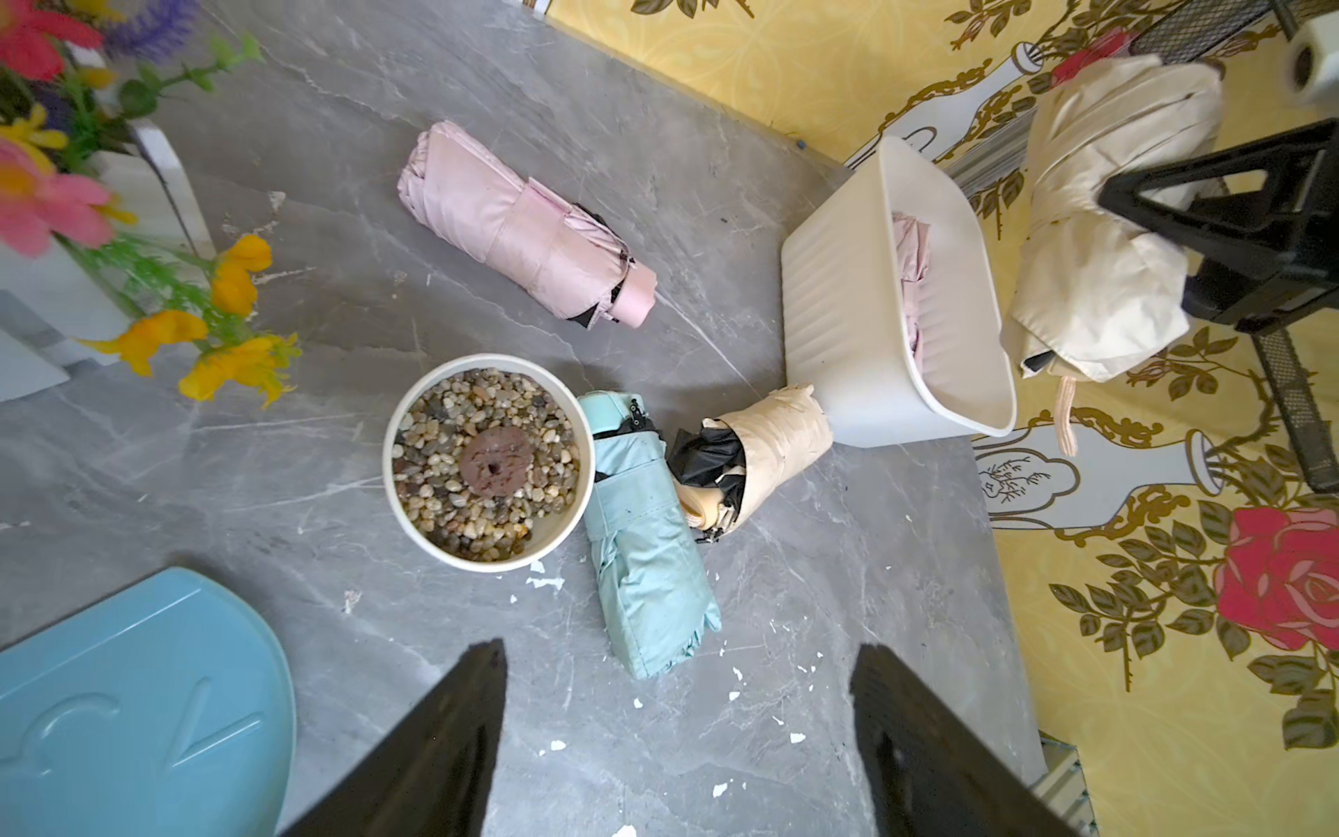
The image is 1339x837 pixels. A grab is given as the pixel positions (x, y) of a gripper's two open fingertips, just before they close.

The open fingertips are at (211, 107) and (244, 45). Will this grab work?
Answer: No

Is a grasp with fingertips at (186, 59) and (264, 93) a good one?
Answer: Yes

